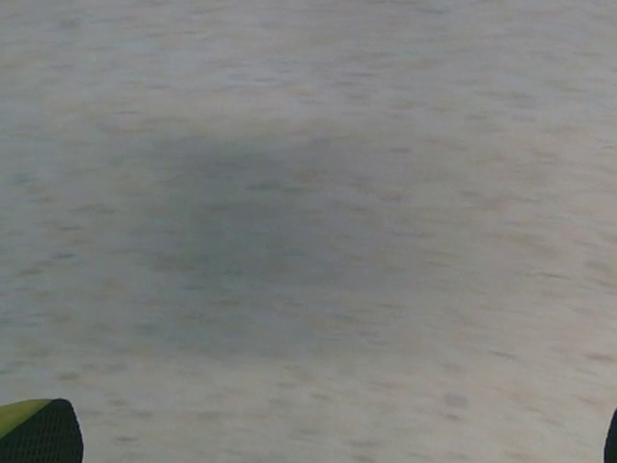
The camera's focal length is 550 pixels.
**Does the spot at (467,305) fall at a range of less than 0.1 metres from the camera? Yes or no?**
No.

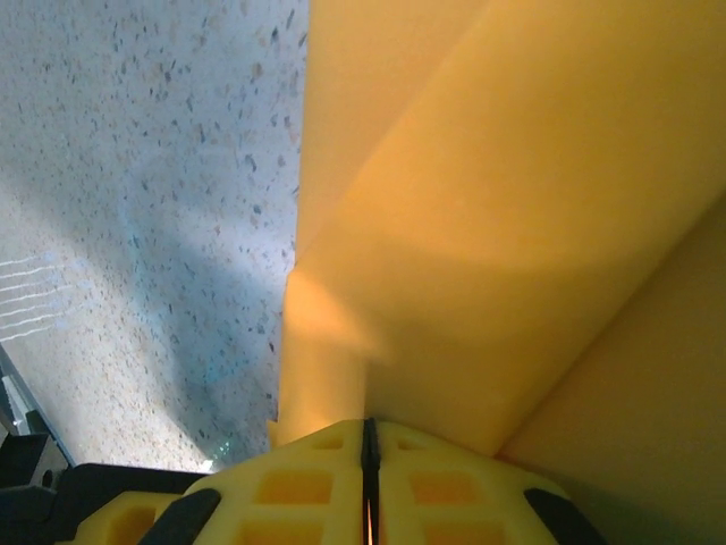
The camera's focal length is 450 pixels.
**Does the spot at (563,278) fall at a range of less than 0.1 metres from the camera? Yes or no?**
Yes.

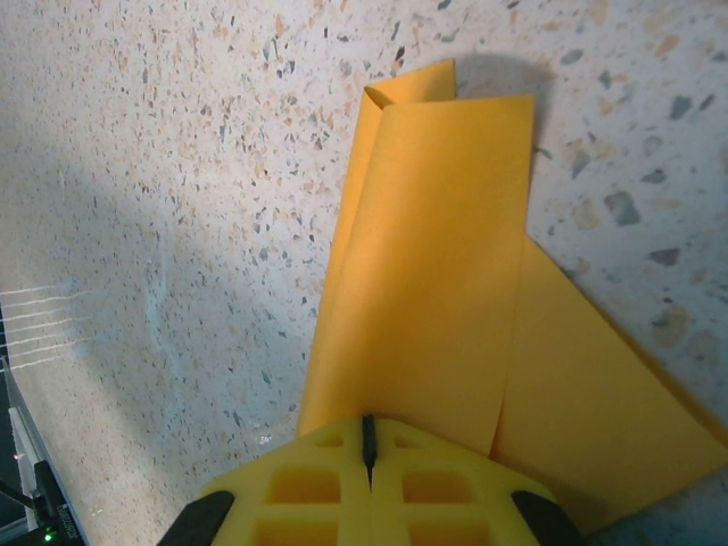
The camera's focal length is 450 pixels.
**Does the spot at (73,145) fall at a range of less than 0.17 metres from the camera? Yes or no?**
No.

